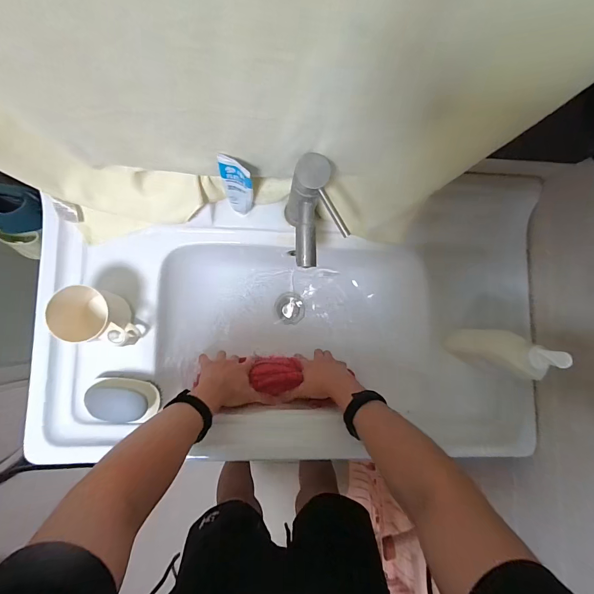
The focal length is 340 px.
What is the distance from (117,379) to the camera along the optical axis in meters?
0.53

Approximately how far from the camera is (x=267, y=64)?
275 millimetres

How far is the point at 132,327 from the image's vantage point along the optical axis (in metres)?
0.56

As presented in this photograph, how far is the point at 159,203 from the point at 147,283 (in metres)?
0.14

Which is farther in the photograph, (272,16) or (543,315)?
(543,315)

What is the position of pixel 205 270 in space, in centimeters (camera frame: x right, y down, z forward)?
(-17.8, -5.2, 66.9)

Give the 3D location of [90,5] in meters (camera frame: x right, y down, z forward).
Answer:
(-0.136, -0.192, 0.227)

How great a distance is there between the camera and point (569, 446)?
51.0 cm

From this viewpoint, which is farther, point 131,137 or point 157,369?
point 157,369

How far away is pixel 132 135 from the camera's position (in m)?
0.38

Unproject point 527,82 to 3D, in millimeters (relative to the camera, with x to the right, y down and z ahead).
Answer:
(172, -160, 256)

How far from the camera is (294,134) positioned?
38.8cm

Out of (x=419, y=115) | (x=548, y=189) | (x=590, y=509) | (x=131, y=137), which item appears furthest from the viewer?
(x=548, y=189)

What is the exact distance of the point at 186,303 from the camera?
65.0 cm

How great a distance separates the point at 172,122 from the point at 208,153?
72 mm

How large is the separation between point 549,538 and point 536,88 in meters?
0.64

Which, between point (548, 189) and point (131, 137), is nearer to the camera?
point (131, 137)

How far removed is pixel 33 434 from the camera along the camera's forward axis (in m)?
0.52

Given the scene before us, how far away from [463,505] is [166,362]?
19.28 inches

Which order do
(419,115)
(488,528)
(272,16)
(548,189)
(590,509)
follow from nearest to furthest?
(272,16) < (488,528) < (419,115) < (590,509) < (548,189)

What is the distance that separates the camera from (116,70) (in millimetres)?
283

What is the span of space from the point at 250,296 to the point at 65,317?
32.8 cm

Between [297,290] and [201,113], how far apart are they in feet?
1.42
